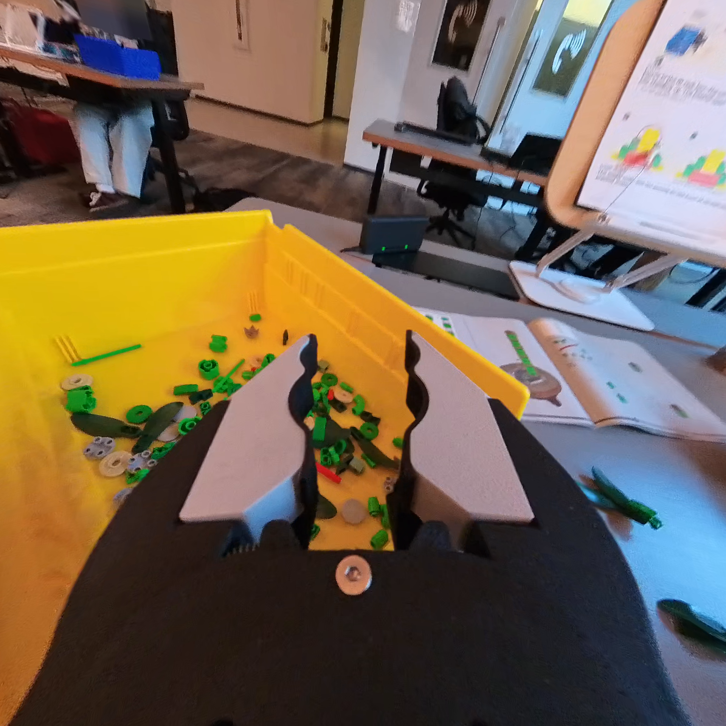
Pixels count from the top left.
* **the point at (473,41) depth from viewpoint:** 315.8cm
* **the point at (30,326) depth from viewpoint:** 21.3cm
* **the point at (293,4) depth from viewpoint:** 461.0cm
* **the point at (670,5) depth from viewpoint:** 33.4cm
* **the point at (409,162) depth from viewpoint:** 149.1cm
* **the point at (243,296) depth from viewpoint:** 32.3cm
